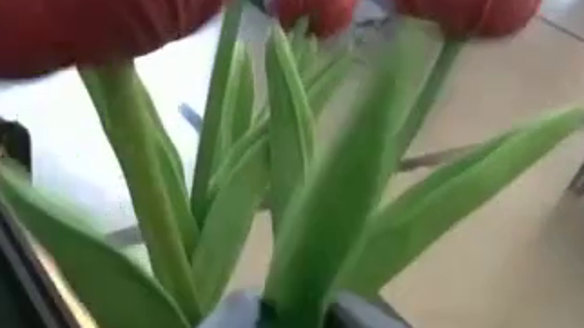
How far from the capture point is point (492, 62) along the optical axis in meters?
3.582

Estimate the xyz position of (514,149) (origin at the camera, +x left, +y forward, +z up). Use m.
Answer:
(-0.049, 0.135, 0.003)

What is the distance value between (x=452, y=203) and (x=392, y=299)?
5.486 ft

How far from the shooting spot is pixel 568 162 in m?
2.811

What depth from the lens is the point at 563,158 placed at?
2818 mm

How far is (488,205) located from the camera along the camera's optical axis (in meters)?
2.314

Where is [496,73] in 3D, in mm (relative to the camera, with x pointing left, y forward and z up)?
(-1130, 3427, 498)

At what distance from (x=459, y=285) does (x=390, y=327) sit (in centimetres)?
190.0

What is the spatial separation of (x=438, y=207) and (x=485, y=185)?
0.043 feet

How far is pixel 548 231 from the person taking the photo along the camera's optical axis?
2281mm

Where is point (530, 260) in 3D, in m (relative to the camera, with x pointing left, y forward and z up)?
(-0.830, 2.095, -0.339)

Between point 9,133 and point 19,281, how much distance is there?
0.159m

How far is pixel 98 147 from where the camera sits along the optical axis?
2073 millimetres

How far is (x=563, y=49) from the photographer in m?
4.127

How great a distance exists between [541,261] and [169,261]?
2.193 metres

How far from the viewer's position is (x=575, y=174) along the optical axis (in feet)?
8.652

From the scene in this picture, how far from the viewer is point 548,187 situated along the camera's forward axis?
256.5cm
